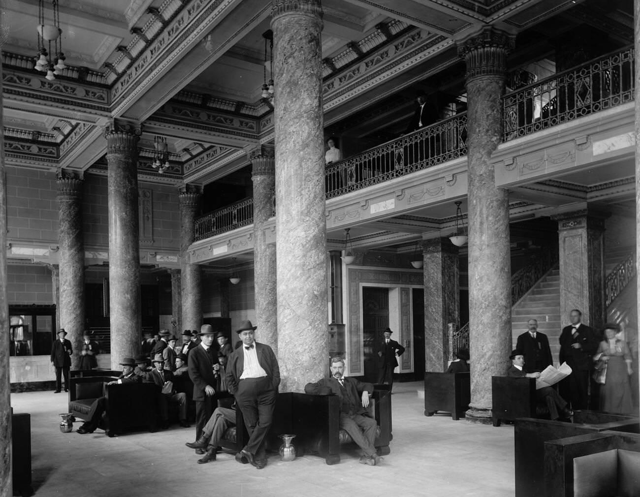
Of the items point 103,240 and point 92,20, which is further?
point 103,240

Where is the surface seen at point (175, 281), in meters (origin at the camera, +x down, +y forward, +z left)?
(1.15, 22.25, 4.99)

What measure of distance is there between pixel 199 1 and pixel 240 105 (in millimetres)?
4961

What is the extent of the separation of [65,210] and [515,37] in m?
13.3

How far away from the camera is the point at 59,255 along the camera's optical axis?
18.5 metres

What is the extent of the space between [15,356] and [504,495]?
53.9 feet

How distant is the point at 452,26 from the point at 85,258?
42.8 feet

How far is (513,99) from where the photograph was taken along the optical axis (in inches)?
406

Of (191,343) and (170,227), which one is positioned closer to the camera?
(191,343)

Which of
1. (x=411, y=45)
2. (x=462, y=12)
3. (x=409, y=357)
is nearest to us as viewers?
(x=462, y=12)

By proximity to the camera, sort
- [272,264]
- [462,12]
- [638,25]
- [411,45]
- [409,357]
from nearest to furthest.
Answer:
1. [638,25]
2. [462,12]
3. [411,45]
4. [272,264]
5. [409,357]

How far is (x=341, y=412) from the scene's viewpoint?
24.0 feet

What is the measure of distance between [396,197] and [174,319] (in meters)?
12.2

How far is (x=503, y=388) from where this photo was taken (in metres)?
9.35

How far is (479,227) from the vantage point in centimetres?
1023

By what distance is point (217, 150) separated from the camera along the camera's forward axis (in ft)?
61.0

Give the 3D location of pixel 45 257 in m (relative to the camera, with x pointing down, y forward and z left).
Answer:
(0.26, 18.73, 7.99)

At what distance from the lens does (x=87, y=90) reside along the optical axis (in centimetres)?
1447

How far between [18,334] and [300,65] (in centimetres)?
1539

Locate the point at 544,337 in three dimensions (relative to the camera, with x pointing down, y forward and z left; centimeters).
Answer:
(147, 1062, -370)

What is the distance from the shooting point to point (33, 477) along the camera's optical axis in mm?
6789

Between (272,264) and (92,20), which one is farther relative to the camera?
(272,264)

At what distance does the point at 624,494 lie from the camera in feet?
13.6
